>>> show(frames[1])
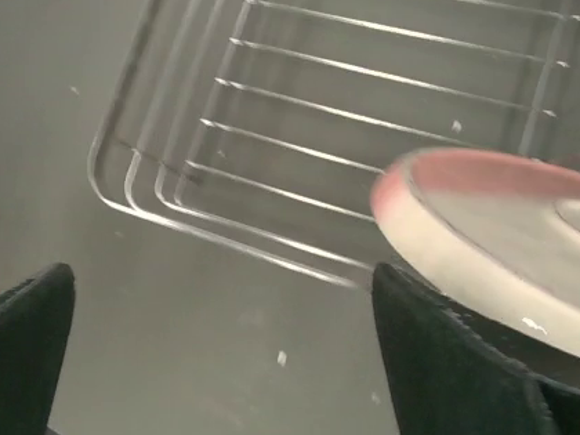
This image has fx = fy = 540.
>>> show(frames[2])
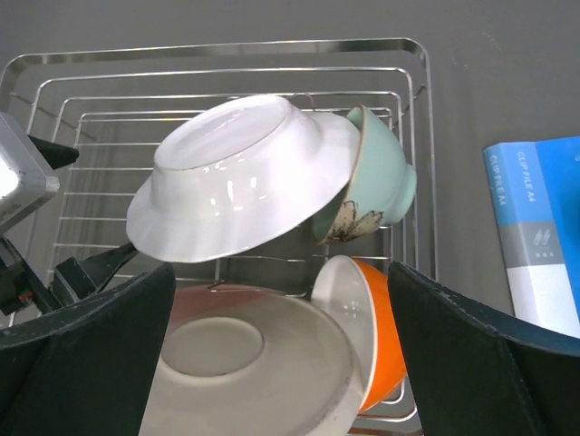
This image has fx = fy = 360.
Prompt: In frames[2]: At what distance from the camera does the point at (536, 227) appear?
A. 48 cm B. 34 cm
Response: B

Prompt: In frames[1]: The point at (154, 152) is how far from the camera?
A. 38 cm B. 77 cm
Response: A

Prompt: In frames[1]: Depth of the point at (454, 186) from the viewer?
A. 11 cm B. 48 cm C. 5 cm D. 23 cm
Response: D

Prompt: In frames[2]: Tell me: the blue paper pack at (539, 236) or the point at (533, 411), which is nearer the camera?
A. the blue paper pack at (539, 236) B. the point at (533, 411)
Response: B

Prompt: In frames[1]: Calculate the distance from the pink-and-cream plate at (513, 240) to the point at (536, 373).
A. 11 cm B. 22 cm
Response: A

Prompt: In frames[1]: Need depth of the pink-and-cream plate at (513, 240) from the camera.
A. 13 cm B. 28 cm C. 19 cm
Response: C

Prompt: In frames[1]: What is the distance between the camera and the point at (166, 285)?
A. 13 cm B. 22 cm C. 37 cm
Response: C

